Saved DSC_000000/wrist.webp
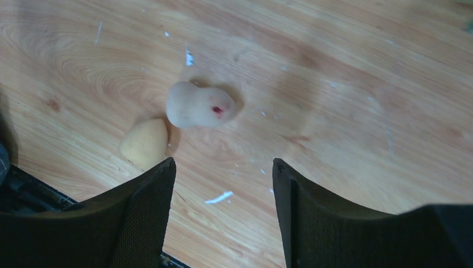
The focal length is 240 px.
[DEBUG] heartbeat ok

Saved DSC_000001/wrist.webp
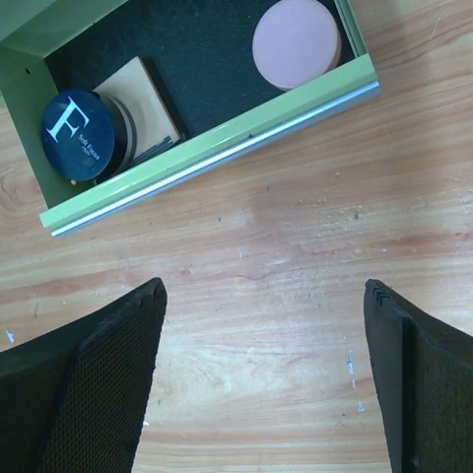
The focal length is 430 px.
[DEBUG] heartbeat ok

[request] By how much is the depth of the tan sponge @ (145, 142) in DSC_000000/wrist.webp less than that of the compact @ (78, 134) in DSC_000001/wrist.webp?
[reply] 8.7 cm
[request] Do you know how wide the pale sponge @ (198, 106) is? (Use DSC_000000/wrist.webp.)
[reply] around 3.0 cm
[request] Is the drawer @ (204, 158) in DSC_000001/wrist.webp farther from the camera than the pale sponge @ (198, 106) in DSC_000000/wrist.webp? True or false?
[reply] true
